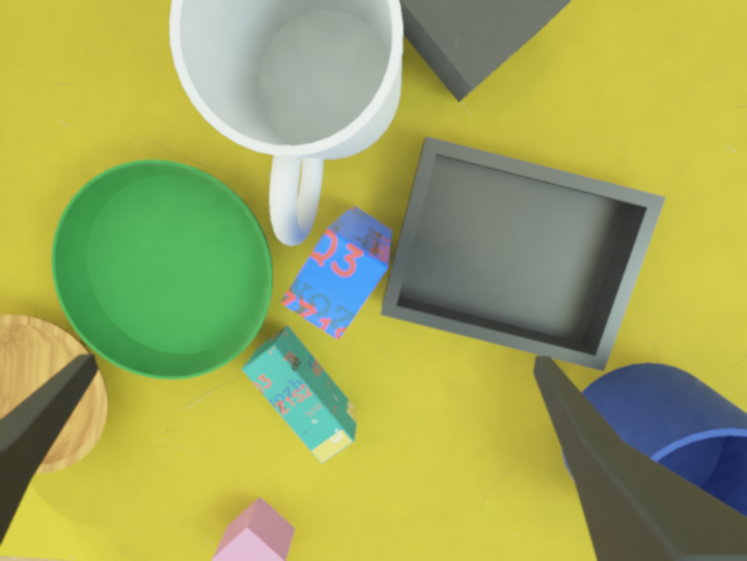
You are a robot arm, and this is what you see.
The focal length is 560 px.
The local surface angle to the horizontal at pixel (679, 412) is 90 deg.
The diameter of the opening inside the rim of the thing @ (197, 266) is 11 centimetres.
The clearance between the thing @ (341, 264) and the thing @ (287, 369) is 4 centimetres.
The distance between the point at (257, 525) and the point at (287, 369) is 10 centimetres.
